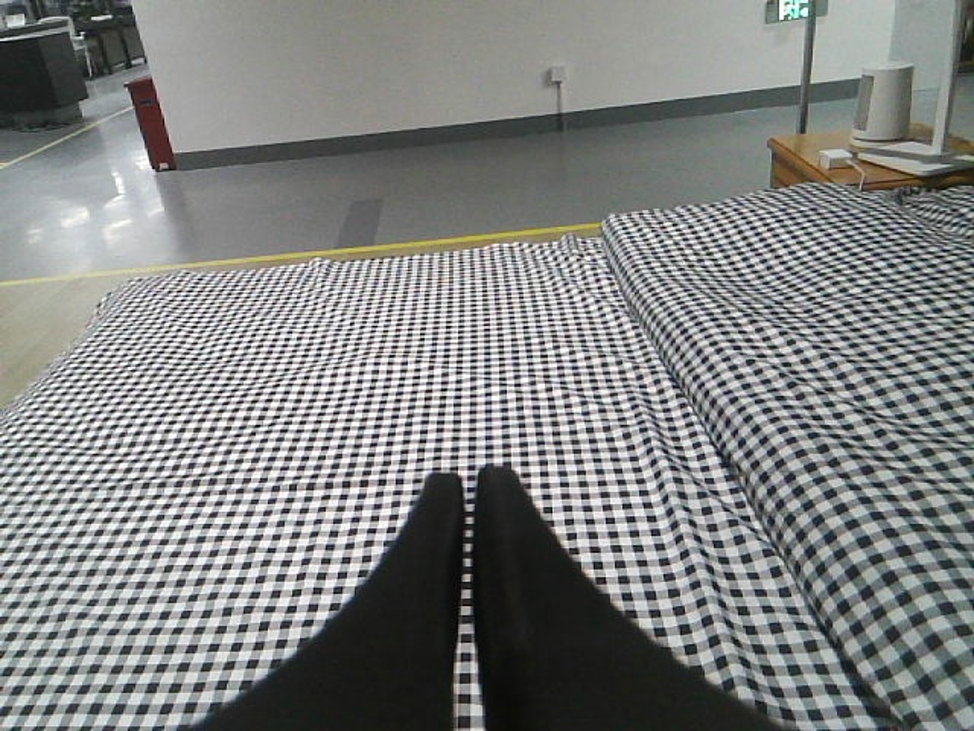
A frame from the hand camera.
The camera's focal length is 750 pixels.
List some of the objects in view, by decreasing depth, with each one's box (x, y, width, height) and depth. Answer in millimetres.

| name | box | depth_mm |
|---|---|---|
| white cylindrical container | [852, 62, 61, 81] | 1810 |
| checkered tablecloth | [604, 186, 370, 545] | 915 |
| checkered tablecloth | [0, 238, 898, 493] | 890 |

